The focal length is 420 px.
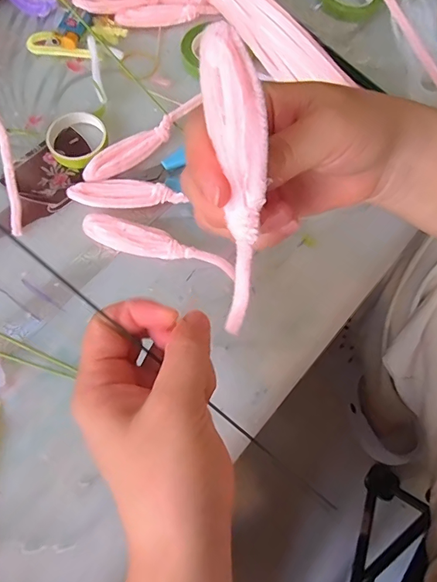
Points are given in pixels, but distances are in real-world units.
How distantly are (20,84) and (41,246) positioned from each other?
6.94 inches

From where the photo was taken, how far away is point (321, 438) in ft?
2.525

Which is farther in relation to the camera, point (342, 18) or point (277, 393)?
point (342, 18)

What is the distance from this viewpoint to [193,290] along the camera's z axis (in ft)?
1.060

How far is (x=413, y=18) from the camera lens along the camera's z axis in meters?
0.388

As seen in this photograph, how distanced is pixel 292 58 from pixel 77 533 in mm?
387

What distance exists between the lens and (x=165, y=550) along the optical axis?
170 millimetres

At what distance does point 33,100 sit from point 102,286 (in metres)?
0.202

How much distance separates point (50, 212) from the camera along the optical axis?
339mm

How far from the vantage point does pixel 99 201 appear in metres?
0.337

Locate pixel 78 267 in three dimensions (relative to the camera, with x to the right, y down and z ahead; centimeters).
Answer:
(-10.8, -1.8, 32.3)

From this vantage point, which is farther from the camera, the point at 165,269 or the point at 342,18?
the point at 342,18

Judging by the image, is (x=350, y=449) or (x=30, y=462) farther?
(x=350, y=449)

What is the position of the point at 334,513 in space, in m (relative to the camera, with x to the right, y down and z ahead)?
(0.191, 0.365, 0.717)

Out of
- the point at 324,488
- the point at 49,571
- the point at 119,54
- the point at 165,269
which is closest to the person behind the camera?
the point at 49,571

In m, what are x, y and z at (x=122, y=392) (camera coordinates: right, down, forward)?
(-0.044, 0.046, 0.195)

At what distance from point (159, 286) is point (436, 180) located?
7.73 inches

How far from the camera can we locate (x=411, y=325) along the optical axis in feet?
1.347

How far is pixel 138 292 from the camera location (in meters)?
0.320

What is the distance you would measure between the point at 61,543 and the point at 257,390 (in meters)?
0.153

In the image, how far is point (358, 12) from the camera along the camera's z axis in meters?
0.401

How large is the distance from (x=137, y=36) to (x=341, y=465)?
72.0 centimetres

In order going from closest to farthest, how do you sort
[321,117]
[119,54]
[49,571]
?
[321,117], [49,571], [119,54]
